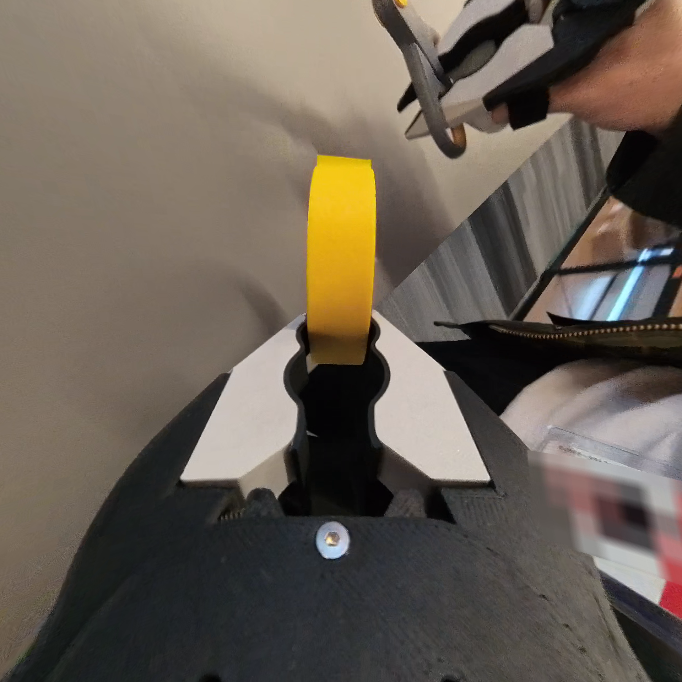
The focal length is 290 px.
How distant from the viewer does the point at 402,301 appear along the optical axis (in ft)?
4.280

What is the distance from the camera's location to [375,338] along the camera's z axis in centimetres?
11.3

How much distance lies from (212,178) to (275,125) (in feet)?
0.215

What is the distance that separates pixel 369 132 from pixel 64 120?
21.3 cm

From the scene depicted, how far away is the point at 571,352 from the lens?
0.278 meters

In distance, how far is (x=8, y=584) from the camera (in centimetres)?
15.4

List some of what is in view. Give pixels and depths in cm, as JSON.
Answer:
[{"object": "yellow tape roll", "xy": [341, 258], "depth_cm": 10.4}, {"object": "black zipped bag", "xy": [590, 335], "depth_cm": 25.7}, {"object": "plain beige wall", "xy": [147, 184], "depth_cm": 17.5}]

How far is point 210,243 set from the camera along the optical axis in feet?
0.640

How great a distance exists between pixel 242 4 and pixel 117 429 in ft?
0.957

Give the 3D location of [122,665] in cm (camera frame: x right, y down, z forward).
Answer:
(-2.9, 4.3, 3.8)

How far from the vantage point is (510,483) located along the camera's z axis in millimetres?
62

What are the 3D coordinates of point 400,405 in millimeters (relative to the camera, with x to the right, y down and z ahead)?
(17, 18, 82)

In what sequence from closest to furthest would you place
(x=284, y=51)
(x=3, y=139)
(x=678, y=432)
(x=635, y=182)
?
(x=3, y=139) < (x=678, y=432) < (x=284, y=51) < (x=635, y=182)

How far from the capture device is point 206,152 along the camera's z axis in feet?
0.623

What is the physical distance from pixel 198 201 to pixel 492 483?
21.8cm

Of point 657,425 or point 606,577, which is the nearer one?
point 606,577

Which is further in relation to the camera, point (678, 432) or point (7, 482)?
point (678, 432)

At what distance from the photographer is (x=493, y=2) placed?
18.9 cm
